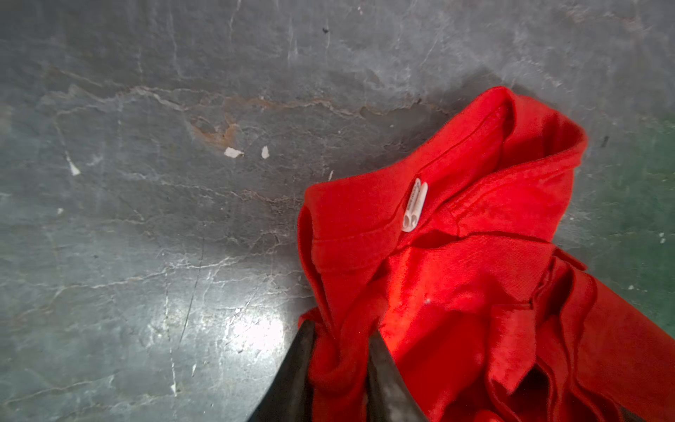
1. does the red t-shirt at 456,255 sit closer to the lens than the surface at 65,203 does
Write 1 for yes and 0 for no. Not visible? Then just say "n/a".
0.
